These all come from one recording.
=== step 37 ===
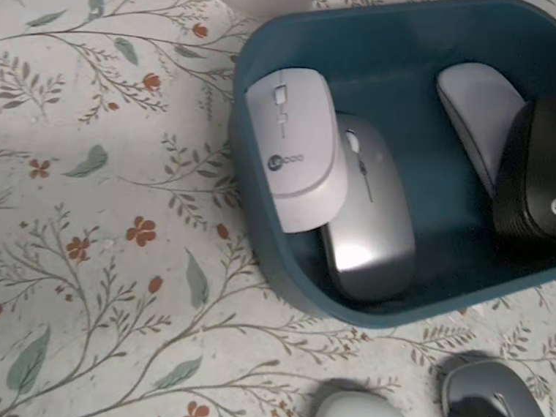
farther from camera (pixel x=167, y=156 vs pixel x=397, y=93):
pixel x=397, y=93
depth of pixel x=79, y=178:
10.7 inches
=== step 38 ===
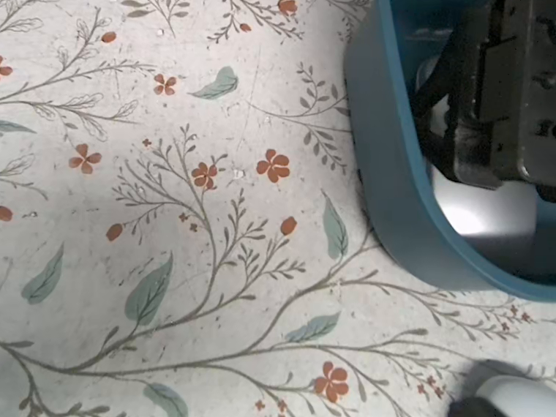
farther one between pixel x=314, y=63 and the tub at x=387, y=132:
pixel x=314, y=63
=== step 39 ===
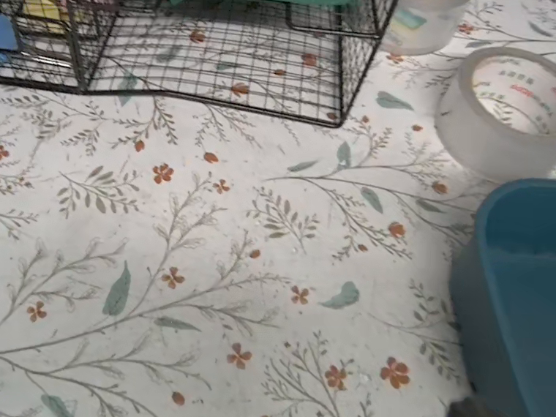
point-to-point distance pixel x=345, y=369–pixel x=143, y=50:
11.6 inches
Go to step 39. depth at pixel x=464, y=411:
3.9 inches
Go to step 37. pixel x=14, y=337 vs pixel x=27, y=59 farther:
pixel x=27, y=59
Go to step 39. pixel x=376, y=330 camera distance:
13.0 inches
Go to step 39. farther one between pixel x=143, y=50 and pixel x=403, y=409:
pixel x=143, y=50
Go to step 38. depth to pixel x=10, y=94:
8.6 inches
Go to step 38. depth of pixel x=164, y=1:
10.0 inches
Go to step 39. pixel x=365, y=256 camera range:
14.0 inches
